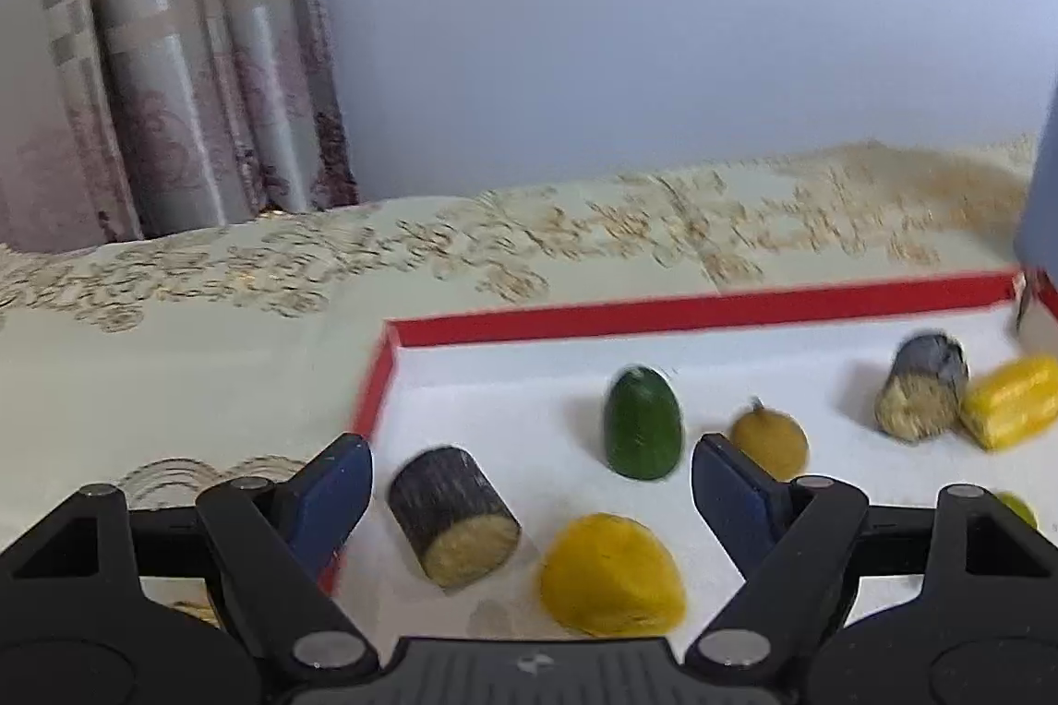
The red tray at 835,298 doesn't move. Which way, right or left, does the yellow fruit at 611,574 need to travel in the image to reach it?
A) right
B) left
A)
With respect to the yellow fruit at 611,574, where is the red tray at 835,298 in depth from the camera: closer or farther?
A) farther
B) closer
A)
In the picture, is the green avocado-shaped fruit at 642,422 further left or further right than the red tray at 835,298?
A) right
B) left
B)
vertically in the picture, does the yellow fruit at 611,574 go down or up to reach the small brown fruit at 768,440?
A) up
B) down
A)
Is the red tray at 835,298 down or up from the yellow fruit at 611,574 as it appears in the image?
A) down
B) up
B)
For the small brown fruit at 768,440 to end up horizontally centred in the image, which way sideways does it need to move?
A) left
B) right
A)
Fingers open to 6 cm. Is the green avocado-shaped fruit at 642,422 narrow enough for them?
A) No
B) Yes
B)
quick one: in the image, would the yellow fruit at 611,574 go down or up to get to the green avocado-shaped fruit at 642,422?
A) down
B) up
B)
